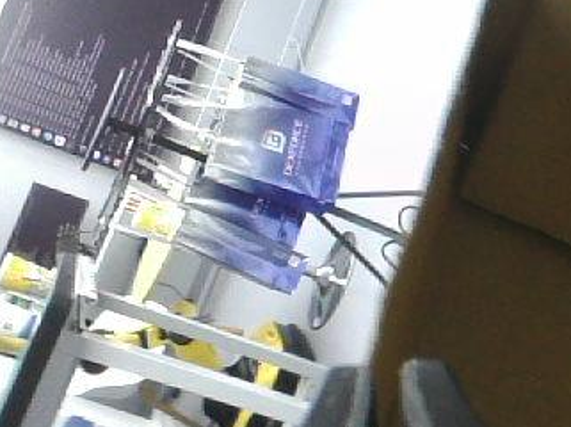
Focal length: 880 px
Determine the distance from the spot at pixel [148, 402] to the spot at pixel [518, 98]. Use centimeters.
372.0

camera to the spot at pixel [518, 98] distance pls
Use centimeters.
30.6

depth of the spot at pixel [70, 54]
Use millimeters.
5173

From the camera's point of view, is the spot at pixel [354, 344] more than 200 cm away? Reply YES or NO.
YES

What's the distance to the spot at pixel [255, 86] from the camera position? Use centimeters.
236.7

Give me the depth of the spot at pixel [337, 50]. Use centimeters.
507.1

